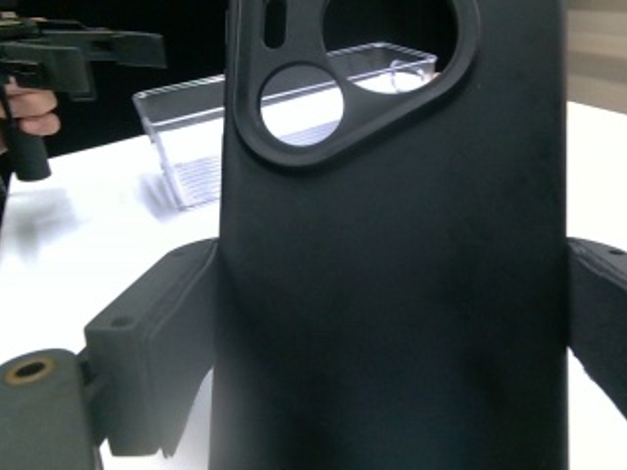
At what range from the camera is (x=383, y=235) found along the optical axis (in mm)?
77

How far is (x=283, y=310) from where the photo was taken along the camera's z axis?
7.9 cm

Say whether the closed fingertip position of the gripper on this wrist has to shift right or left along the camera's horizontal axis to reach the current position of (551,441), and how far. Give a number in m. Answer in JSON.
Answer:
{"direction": "right", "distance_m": 0.026}

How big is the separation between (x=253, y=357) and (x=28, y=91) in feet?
1.040

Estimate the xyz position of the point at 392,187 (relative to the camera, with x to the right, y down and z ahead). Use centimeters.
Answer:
(1.4, -0.9, 7.5)

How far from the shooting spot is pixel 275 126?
0.349 m

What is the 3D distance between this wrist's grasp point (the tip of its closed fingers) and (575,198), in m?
0.250

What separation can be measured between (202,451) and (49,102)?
0.904 ft

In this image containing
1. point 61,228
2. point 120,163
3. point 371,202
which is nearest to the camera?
point 371,202

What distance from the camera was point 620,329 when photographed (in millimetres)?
68

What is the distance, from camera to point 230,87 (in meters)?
0.079

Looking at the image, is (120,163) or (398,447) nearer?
(398,447)

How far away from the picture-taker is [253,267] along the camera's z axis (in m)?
0.079

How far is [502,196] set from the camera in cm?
7.6

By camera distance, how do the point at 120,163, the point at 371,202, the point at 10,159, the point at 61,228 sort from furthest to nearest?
the point at 120,163 > the point at 61,228 > the point at 10,159 > the point at 371,202

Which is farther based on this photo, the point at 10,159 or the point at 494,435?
the point at 10,159

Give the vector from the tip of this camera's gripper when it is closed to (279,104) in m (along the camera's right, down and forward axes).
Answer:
(-0.046, -0.110, 0.231)

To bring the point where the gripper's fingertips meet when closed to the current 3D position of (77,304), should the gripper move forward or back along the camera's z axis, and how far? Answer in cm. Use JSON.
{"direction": "forward", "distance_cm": 17.0}

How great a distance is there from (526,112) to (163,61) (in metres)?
0.321

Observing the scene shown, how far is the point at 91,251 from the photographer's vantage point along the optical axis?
13.05 inches

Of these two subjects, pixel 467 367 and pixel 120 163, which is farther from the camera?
pixel 120 163

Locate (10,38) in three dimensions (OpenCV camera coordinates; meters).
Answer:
(-0.198, -0.130, 0.298)

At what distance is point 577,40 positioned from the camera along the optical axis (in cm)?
135.7

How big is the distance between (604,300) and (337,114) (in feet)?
1.038

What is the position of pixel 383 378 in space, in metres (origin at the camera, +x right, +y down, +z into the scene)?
(0.013, 0.026, 0.077)

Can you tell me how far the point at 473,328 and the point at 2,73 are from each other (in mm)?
292

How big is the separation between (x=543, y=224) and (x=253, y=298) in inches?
2.22
